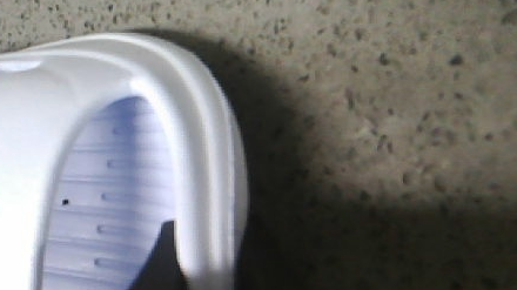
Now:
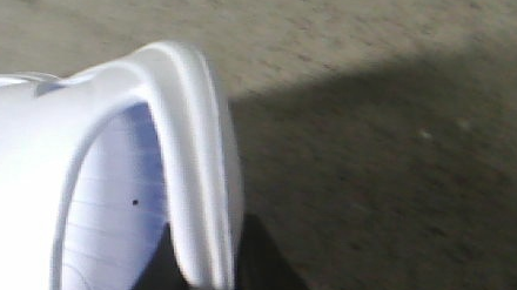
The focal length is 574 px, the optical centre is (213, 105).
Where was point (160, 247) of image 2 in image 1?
on the gripper
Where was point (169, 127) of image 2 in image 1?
moved
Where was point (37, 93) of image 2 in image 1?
moved
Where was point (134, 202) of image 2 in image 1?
moved
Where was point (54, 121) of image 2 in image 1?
moved
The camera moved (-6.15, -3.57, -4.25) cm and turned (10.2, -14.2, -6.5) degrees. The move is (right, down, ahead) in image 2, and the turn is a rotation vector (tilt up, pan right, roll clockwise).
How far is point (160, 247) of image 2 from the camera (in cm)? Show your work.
Same point in image 1: it moves with the camera, so can't triangulate
Depth ≈ 10.1 cm
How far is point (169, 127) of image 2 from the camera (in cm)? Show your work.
Same point in image 1: it moved, so can't triangulate
Depth ≈ 10.1 cm
